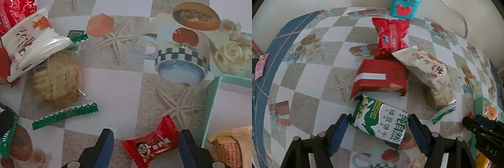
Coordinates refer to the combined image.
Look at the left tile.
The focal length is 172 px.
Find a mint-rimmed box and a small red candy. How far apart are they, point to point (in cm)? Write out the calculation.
Mint-rimmed box: at (214, 97), depth ≈ 11.5 cm
Small red candy: at (152, 146), depth ≈ 12.5 cm
Offset across the image ≈ 5.8 cm
Depth offset = 12.5 − 11.5 = 1.0 cm
Distance = √(offset across the image² + depth offset²) = √(5.8² + 1.0²) = 5.9 cm
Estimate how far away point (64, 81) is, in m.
0.134
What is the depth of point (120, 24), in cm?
17.0
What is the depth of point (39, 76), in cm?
13.8
